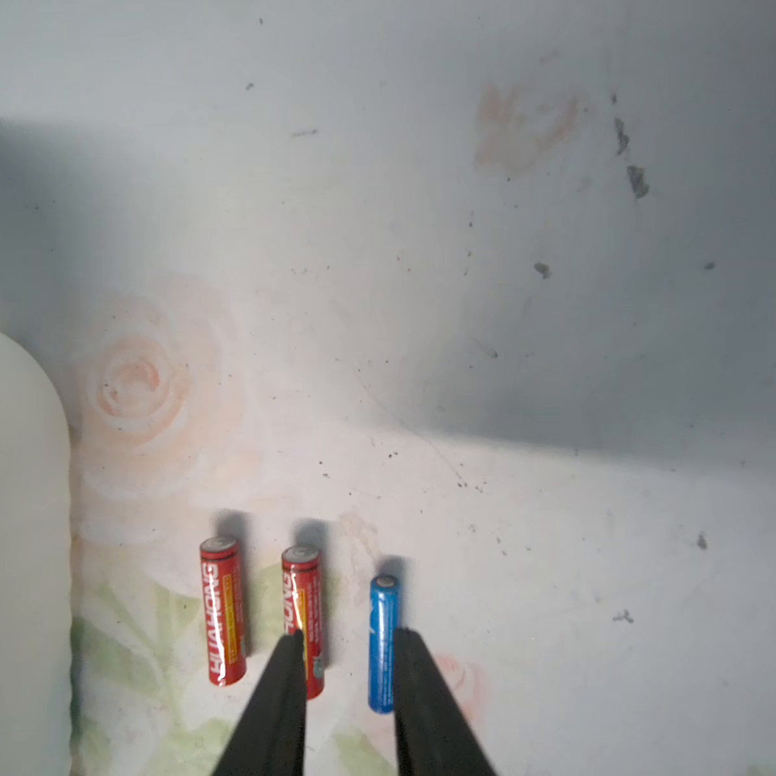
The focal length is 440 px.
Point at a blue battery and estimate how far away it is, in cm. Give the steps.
Location: (381, 642)
Opposite edges: (382, 714), (385, 574)
Size in pixels = √((385 - 382)² + (714 - 574)²) = 140 px
Real size ≈ 4.7 cm
Distance from the camera = focal length · real size / size in pixels = 440 · 4.7 / 140 = 14.8 cm
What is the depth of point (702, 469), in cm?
13.2
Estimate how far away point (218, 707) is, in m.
0.173
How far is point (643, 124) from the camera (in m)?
0.122
